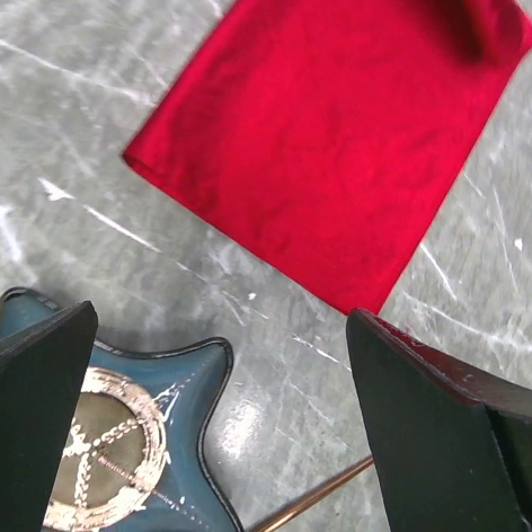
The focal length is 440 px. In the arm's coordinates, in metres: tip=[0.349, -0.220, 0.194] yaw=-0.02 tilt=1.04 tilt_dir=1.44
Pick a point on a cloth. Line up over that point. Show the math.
Cloth: pixel (321, 123)
Spot straight below the gripper: (185, 323)
Gap right in the picture: about 0.105 m
Gap up in the picture: about 0.162 m
Picture right, in the arm's axes = (cos(yaw), sin(yaw)) = (cos(-0.02), sin(-0.02)) = (1.000, -0.020)
Picture up, in the arm's axes = (-sin(yaw), cos(yaw)) = (0.020, 1.000)
Move = gap right * picture right + gap up * picture up = 0.105 * (1.000, -0.020) + 0.162 * (0.020, 1.000) = (0.108, 0.160) m
New position = tip + move = (0.349, -0.220) + (0.108, 0.160) = (0.457, -0.060) m
Length of the move = sqrt(0.108^2 + 0.160^2) = 0.193 m
Lined up before the move (within 0.02 m)? 0.193 >= 0.02, so no
